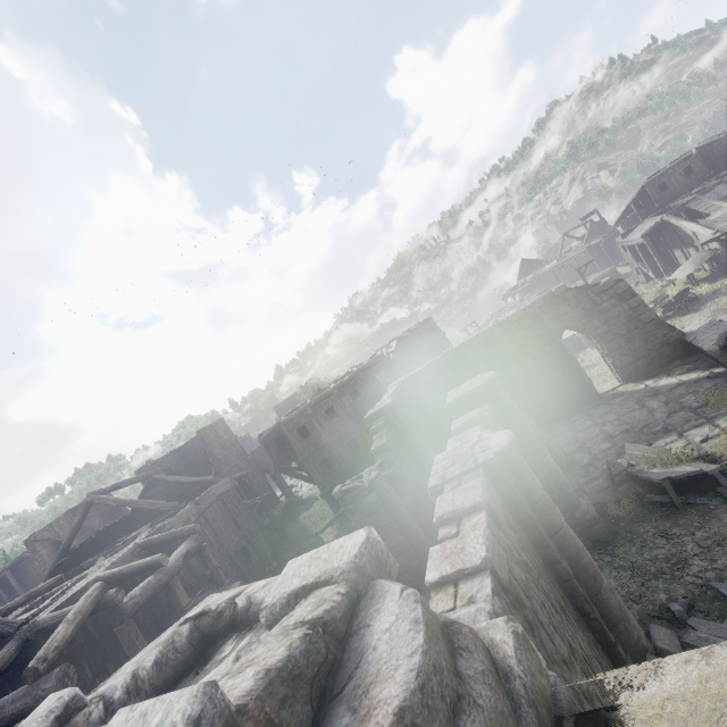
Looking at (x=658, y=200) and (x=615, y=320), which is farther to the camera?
(x=658, y=200)

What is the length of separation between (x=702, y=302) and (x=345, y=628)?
3484 centimetres

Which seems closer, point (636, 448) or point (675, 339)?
point (636, 448)

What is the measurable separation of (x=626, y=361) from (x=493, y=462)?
54.5 ft

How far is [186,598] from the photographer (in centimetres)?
1242

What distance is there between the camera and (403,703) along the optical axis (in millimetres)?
1112

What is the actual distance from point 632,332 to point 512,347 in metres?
5.46

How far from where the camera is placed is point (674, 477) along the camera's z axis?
33.0 ft

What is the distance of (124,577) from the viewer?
12.3m

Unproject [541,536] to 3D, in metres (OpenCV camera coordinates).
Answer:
(2.87, 2.80, 5.87)

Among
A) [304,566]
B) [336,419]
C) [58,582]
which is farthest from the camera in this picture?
[336,419]

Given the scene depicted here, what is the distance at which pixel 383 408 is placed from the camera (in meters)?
17.0

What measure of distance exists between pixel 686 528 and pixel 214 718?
12.4m

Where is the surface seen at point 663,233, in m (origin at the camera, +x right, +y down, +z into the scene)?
(28.36, -12.28, 34.31)

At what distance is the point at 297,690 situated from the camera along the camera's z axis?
1.19m

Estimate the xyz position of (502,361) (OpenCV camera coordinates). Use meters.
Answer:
(7.57, -0.09, 19.78)

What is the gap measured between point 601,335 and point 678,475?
9.85 m

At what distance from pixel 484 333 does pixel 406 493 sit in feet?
32.3

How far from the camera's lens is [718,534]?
8469 mm

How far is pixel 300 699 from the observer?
1187mm

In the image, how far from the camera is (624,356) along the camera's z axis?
18.1 metres

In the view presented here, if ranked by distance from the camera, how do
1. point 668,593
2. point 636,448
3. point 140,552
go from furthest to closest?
1. point 140,552
2. point 636,448
3. point 668,593

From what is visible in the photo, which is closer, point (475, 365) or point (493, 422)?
point (493, 422)
